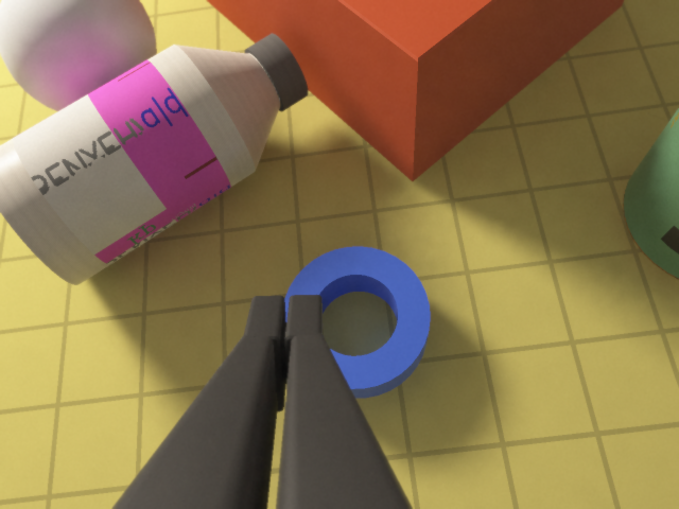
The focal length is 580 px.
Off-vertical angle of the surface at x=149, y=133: 59 deg
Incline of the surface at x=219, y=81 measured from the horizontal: 41 deg
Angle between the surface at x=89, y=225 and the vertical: 28 deg
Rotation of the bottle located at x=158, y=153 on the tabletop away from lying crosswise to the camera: 35 deg
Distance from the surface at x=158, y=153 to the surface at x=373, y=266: 9.1 cm
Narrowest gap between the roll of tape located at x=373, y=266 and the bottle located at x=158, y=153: 4.8 cm
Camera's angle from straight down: 24 deg
